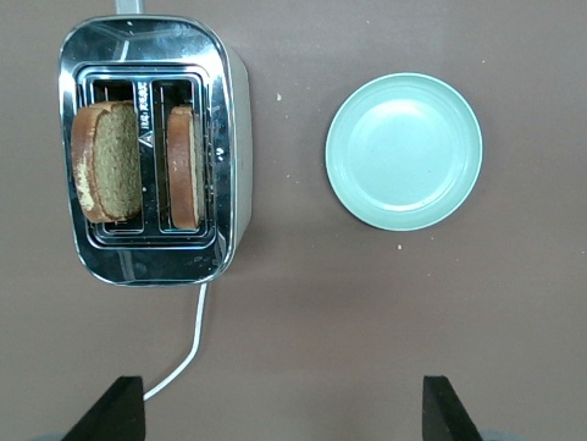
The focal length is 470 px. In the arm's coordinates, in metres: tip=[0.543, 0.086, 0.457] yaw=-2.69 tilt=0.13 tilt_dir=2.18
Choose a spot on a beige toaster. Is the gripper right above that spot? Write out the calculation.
Beige toaster: at (154, 148)
Where the gripper would land: (299, 179)
Offset right in the image ~ -0.127 m
Offset up in the image ~ 0.061 m
Image right, in the arm's axes = (cos(yaw), sin(yaw)) = (cos(-2.69), sin(-2.69)) = (-0.900, -0.436)
Image up, in the arm's axes = (-sin(yaw), cos(yaw)) = (0.436, -0.900)
Move = offset right * image right + offset up * image up = -0.127 * (-0.900, -0.436) + 0.061 * (0.436, -0.900) = (0.141, 0.000) m
Goal = tip + move = (0.543, 0.086) + (0.141, 0.000) = (0.684, 0.086) m
Length of the move = sqrt(0.141**2 + 0.000**2) = 0.141 m
Lined up (within 0.02 m)? 0.141 >= 0.02, so no
